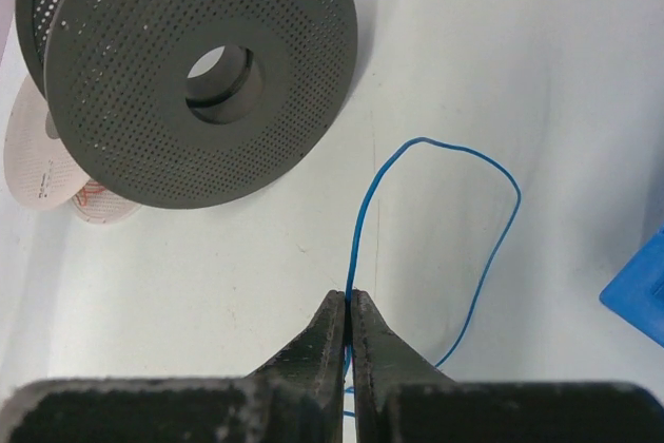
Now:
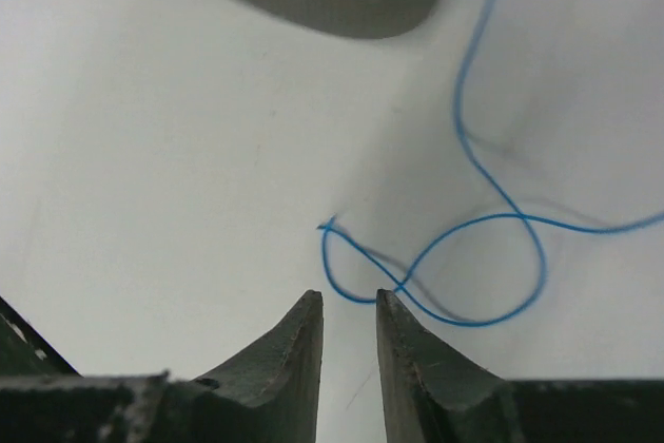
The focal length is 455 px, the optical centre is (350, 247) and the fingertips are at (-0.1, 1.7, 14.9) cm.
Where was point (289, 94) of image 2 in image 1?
[240, 271]
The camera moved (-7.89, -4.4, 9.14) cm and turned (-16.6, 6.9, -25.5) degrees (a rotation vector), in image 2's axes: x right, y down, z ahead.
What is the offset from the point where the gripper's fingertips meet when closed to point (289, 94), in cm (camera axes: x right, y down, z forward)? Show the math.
Same point in image 1: (240, 271)
Lens distortion: small
Without the rotation = (240, 271) rotated by (16.6, -6.9, 25.5) degrees = (206, 72)
Parallax in x = 206 − 289 = -83 px
Pixels from centre = 206 − 350 = -144 px
Depth = (focal length × move right − pixels from centre × move ahead) / parallax = (455 × (-7.89) − (-144) × 9.14) / (-83) = (-3589.95 − (-1316.16)) / (-83) = -2273.79 / (-83) = 27.4 cm
Right of the camera = (x − centre x) × depth / focal length = (289 − 350) × 27.4 / 455 = -3.7 cm
Down from the camera = (y − centre y) × depth / focal length = (94 − 247) × 27.4 / 455 = -9.2 cm
From the fingertips = (right, down, depth) − fingertips = (-3.7, -9.2, 27.4) − (-0.1, 1.7, 14.9) = (-3.6, -10.9, 12.5) cm
Between the fingers? no
